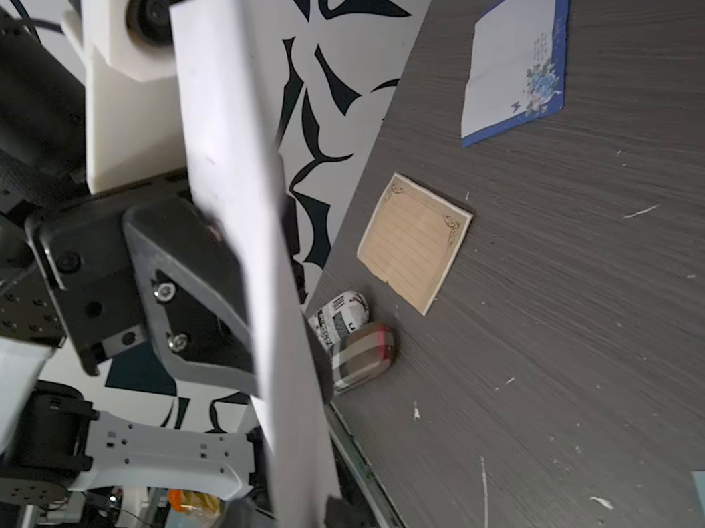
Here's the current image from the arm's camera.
Say the depth of the blue-bordered card at (516, 55). [mm] -> 529mm
What distance is point (478, 8) from the camera at (mm)? -> 602mm
Estimate the distance that separates point (538, 522) and the blue-bordered card at (516, 55). [mm] -> 442mm
Where along the depth axis is point (614, 6), counting from the camera (mm)? -> 452mm
Would point (569, 526) be more than 600mm from the camera in this shot? Answer yes or no. -> no
Say the depth of point (538, 522). [mm] -> 402mm
Between point (90, 314) and point (565, 293), which is further from where the shot was taken? -> point (565, 293)
